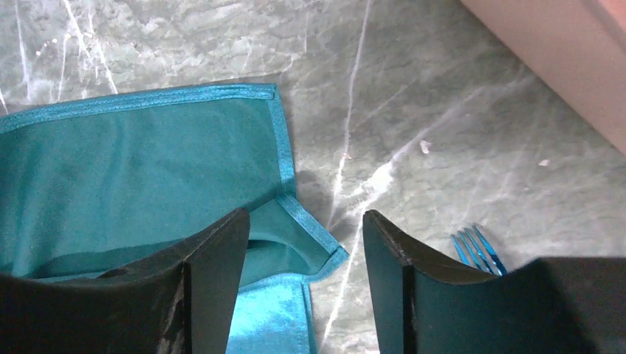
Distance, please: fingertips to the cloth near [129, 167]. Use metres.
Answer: approx. 0.131 m
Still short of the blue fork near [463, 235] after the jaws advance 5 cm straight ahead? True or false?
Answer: false
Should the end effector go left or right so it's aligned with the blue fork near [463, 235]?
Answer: right
